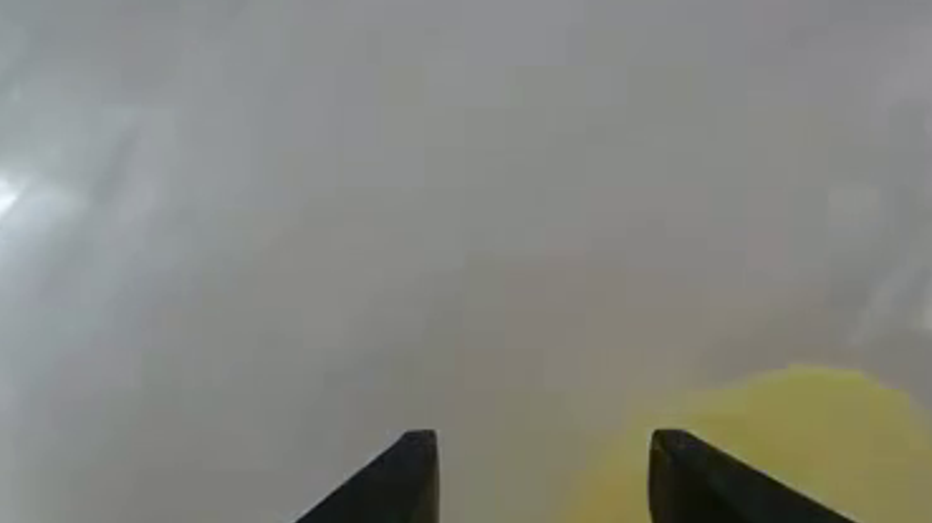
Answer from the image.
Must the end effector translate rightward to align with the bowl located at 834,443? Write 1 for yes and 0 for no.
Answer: 1
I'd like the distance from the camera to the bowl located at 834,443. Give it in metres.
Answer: 0.277 meters.
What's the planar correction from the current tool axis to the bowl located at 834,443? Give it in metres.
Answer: 0.113 meters right, then 0.077 meters down.
